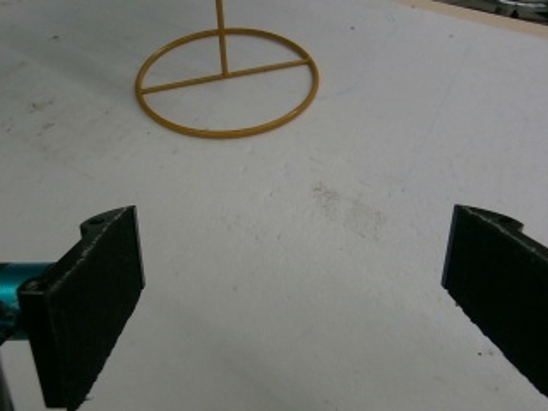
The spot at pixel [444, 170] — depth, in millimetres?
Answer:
258mm.
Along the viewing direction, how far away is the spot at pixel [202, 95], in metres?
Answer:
0.308m.
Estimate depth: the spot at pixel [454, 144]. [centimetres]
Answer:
27.3cm.
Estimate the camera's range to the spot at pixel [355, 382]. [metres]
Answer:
0.174m.
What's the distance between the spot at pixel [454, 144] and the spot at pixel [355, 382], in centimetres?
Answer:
18.5cm.
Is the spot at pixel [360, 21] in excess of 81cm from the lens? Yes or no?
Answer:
No.
